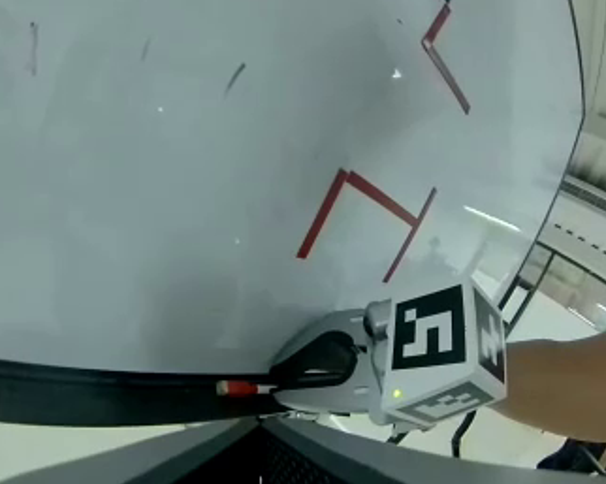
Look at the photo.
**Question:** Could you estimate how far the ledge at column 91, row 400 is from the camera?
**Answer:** 0.152 meters

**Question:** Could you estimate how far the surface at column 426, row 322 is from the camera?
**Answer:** 0.175 meters

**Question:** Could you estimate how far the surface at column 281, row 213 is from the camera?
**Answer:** 0.218 meters

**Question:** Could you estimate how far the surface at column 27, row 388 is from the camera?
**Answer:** 0.125 meters

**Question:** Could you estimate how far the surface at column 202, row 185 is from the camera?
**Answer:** 0.174 meters

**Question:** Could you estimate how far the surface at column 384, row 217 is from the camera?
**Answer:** 0.291 meters

